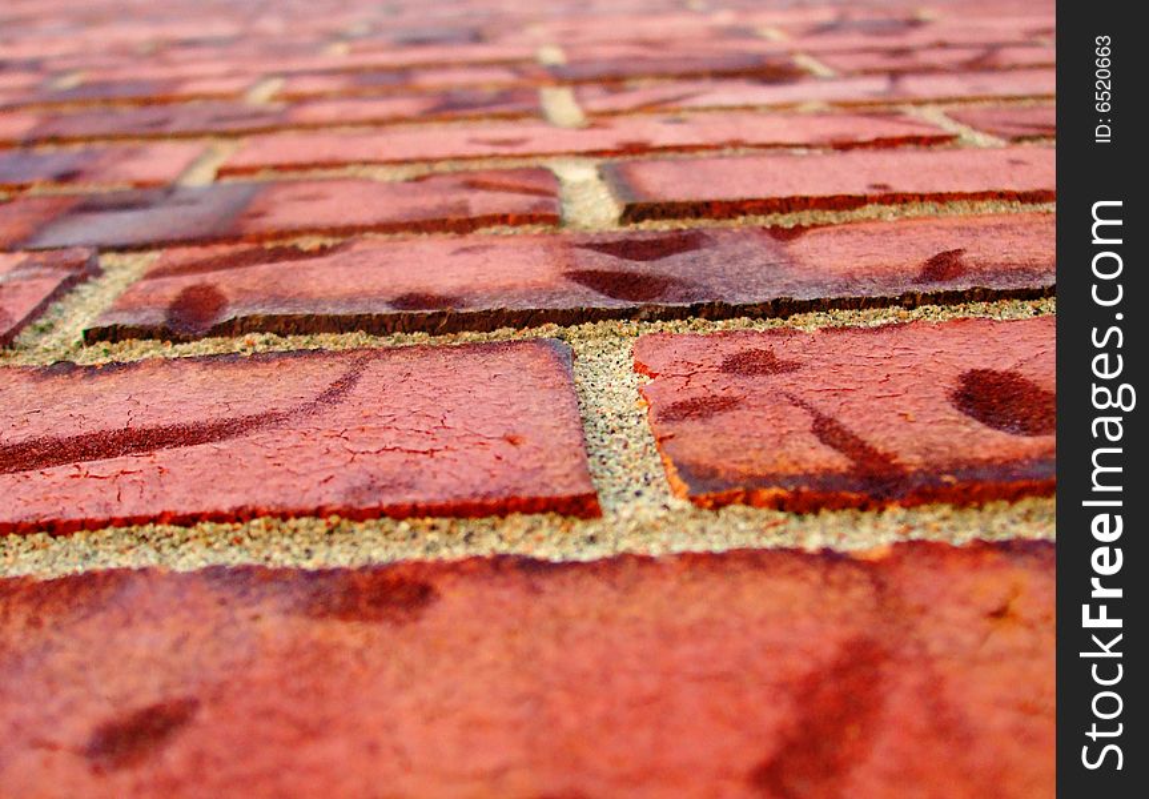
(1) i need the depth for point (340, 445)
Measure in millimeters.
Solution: approximately 214 millimeters
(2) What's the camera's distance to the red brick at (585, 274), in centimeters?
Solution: approximately 25.7 centimeters
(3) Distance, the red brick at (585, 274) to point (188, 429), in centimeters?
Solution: approximately 8.1 centimeters
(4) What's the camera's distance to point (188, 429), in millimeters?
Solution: approximately 221 millimeters
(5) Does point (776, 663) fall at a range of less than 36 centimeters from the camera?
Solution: yes
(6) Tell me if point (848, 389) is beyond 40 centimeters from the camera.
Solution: no
